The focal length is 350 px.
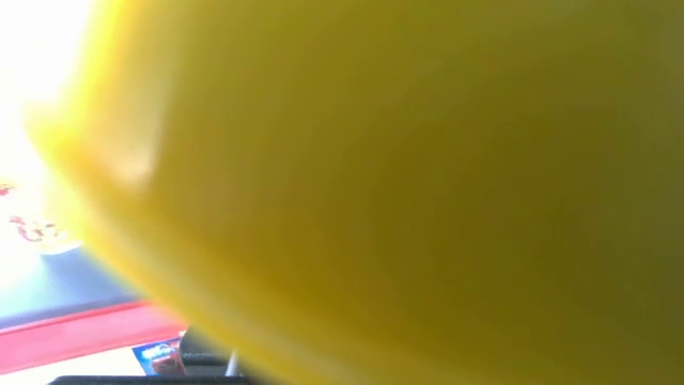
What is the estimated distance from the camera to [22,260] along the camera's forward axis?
315 millimetres

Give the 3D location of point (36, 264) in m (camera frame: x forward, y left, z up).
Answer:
(0.312, 0.274, -0.061)

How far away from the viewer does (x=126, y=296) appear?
0.283m

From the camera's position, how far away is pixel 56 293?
0.287 meters

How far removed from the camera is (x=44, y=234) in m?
0.308

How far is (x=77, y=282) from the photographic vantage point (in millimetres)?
295

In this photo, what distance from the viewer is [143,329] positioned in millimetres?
284

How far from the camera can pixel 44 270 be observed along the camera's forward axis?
1.004ft

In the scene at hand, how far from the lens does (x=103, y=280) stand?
0.295 m

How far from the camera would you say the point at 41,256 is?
320 millimetres
